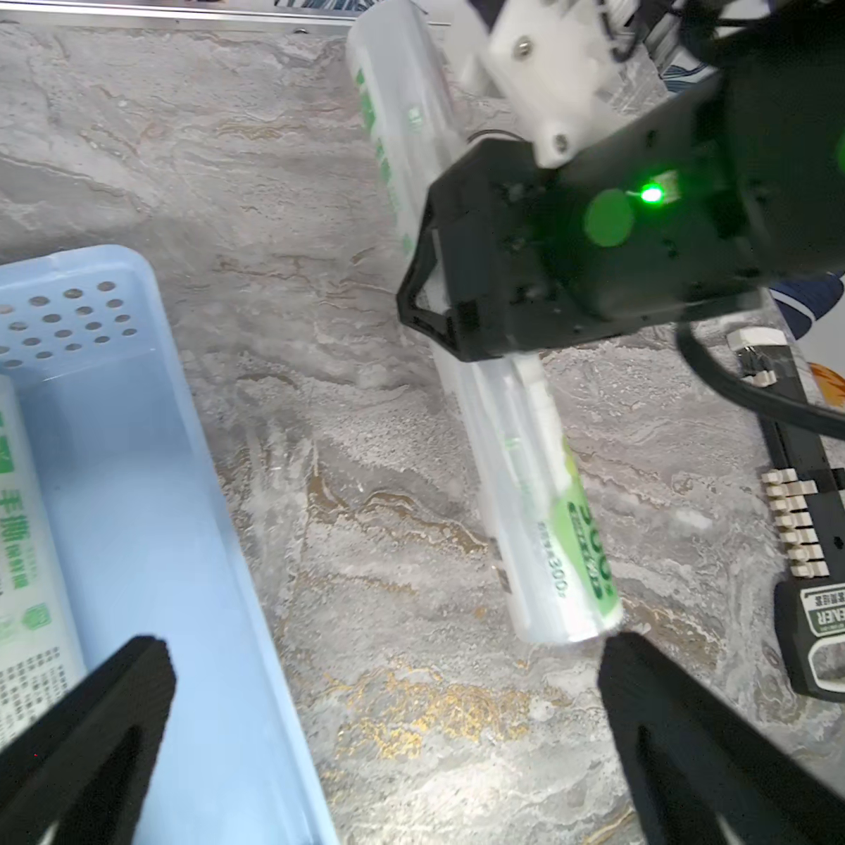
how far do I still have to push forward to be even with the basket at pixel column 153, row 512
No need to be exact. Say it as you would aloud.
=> six inches
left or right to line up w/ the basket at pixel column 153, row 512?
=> left
